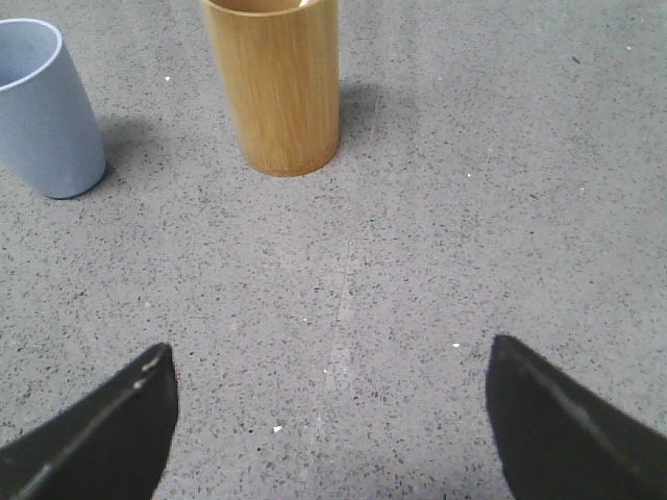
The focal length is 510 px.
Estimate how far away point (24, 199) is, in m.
0.381
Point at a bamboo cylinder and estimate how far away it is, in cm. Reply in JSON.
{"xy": [274, 46], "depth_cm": 29.6}
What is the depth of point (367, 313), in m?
0.316
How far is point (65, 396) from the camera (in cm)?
29.1
